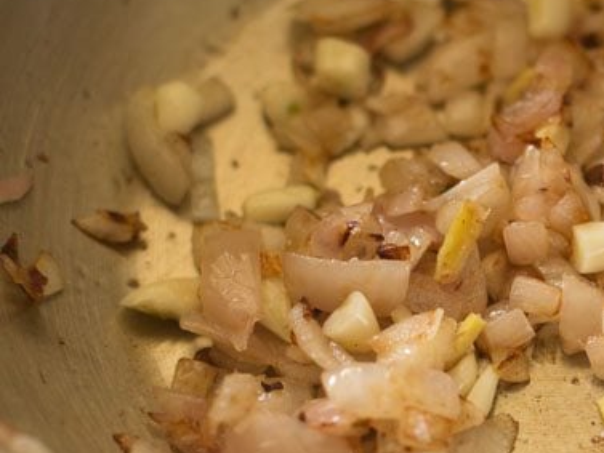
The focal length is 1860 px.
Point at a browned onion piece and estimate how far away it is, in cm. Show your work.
Location: (111, 226)
Endpoints: (72, 223), (144, 228)
Size in pixels = √((144 − 72)² + (228 − 223)²) = 72 px
True size ≈ 1.3 cm
Depth = focal length × true size / size in pixels = 1860 × 1.3 / 72 = 33.6 cm
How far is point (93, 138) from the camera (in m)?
0.33
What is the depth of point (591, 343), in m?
0.31
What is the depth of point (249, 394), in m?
0.29
